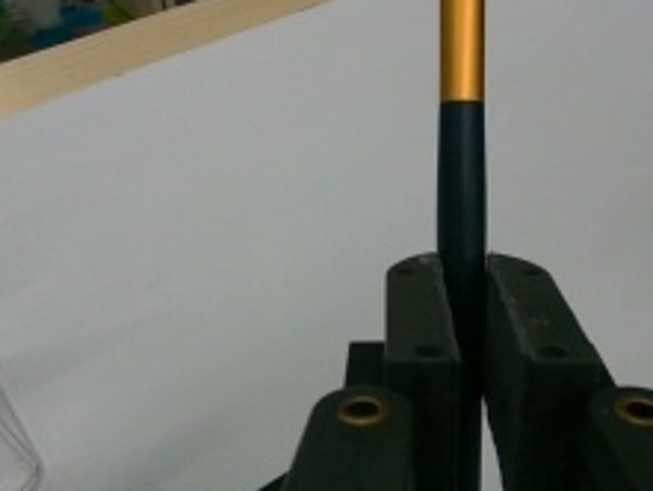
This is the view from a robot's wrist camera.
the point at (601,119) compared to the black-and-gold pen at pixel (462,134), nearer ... The black-and-gold pen at pixel (462,134).
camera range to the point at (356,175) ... 12.2 in.
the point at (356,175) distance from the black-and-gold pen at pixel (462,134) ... 8.6 in.
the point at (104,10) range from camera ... 74.6 in.
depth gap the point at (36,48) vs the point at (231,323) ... 60.3 in.
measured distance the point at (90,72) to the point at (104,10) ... 64.4 in.
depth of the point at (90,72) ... 16.6 in.
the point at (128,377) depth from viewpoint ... 9.2 in.
